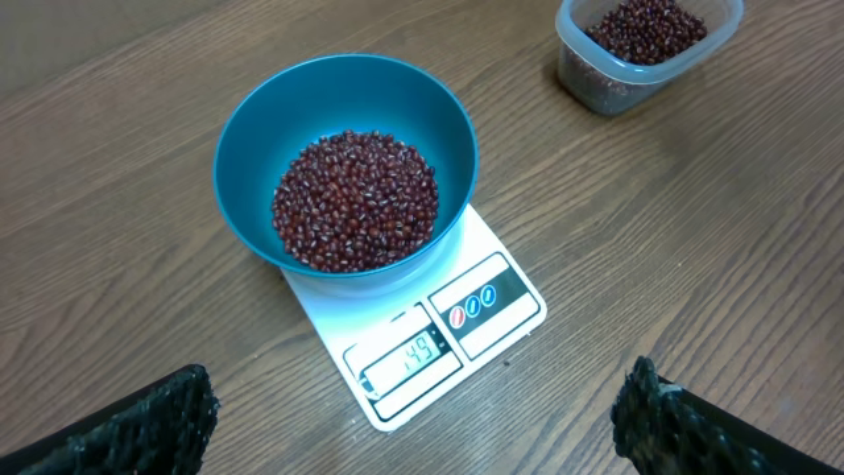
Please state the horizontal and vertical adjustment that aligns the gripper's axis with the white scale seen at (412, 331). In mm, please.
Go 8 mm left and 123 mm down.
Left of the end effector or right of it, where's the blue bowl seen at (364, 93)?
I'd say left.
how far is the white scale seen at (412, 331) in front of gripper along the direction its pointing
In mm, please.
Something like 177 mm.
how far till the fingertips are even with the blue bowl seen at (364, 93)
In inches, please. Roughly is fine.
11 in forward.
